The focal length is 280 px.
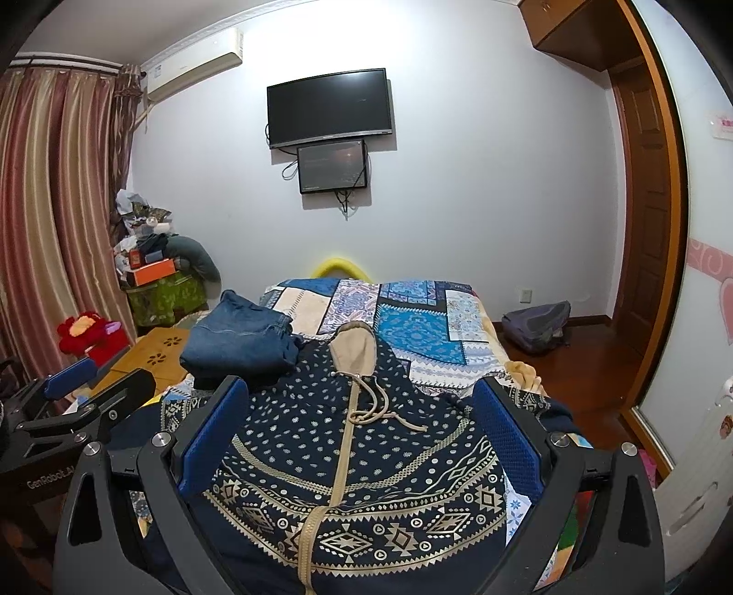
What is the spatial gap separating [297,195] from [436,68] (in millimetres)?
1151

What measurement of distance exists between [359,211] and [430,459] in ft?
4.70

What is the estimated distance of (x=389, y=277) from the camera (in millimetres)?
1665

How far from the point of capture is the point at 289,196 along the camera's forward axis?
1.54 m

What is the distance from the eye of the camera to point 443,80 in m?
1.18

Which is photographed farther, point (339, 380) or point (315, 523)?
point (339, 380)

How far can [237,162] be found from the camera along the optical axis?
1.49 metres

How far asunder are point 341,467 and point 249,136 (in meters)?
1.78

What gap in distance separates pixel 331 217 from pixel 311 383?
4.063 feet

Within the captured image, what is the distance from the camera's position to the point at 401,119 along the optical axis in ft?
4.30

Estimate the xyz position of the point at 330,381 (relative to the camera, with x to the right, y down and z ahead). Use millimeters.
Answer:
(-49, 146, 517)

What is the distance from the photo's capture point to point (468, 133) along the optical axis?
4.237 feet

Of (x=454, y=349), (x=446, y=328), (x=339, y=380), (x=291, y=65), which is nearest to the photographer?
(x=339, y=380)

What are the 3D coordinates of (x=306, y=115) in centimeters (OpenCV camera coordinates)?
(-28.1, -104.9, 130.0)

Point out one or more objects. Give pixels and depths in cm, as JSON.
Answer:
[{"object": "tan zipper strip", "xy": [339, 462], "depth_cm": 33.6}]

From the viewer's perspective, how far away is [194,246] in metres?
1.52

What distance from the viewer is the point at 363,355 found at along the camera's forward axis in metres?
0.58

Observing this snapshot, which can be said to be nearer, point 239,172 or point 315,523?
point 315,523
